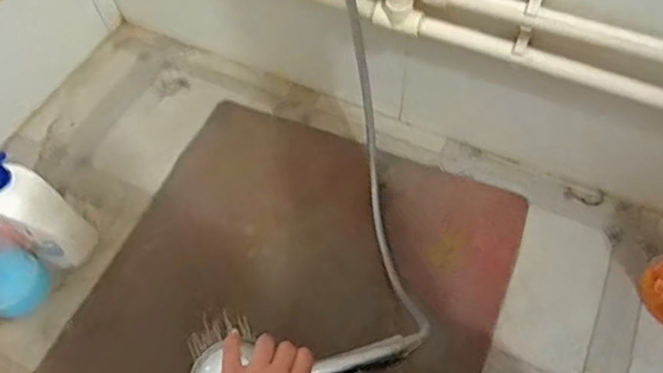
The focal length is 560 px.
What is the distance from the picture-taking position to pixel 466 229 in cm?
89.4

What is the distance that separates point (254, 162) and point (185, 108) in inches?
7.71

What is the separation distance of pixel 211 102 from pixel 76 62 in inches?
11.17

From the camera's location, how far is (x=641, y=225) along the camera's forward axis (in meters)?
0.883

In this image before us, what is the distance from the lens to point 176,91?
3.428 feet

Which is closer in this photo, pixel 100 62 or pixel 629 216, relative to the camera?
pixel 629 216

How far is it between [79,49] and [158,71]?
0.150 metres

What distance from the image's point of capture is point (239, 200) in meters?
0.904

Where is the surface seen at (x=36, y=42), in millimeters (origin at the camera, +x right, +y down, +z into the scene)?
(-528, -260, 1010)

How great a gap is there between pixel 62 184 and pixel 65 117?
15.7 centimetres

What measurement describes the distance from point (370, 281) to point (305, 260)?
0.109 metres

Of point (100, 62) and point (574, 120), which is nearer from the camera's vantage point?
point (574, 120)

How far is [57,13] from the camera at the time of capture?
1.015m

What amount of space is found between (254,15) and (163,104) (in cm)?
23.5

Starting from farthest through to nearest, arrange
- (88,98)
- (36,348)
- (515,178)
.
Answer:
(88,98)
(515,178)
(36,348)

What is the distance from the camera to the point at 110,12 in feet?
3.589

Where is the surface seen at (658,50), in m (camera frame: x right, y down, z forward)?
(0.367, -0.153, 0.606)

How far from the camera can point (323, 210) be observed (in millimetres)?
913

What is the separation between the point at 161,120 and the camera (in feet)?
3.333

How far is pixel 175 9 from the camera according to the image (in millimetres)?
1065

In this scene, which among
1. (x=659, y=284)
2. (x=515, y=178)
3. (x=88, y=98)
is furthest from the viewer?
(x=88, y=98)

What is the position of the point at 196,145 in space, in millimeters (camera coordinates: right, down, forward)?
(-227, -71, 951)

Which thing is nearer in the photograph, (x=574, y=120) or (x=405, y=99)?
(x=574, y=120)
